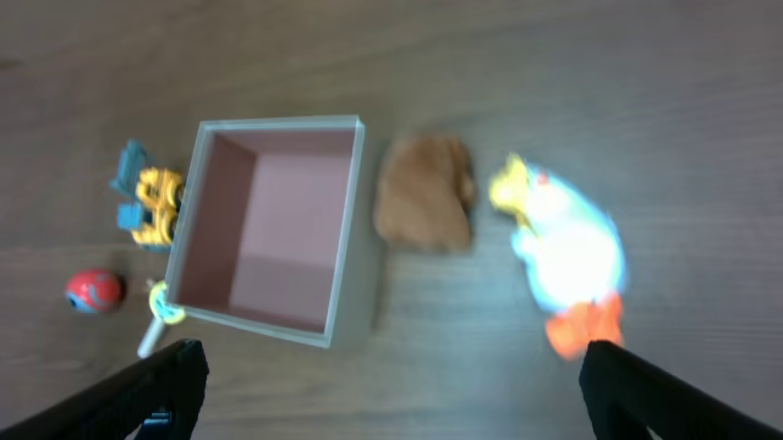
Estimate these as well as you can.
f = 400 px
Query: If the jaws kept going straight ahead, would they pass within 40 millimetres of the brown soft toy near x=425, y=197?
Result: no
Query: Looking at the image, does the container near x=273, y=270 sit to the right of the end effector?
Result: no
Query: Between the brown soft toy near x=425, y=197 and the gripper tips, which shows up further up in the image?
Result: the brown soft toy near x=425, y=197
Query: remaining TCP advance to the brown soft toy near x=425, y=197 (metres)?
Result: 0.234 metres
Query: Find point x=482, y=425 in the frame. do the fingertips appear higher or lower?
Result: higher
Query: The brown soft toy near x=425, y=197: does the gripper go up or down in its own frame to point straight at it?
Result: down
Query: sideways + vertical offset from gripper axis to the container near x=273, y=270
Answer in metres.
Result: 0.134 metres to the left; 0.173 metres down
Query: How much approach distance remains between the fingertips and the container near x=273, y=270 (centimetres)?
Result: 31.7 centimetres
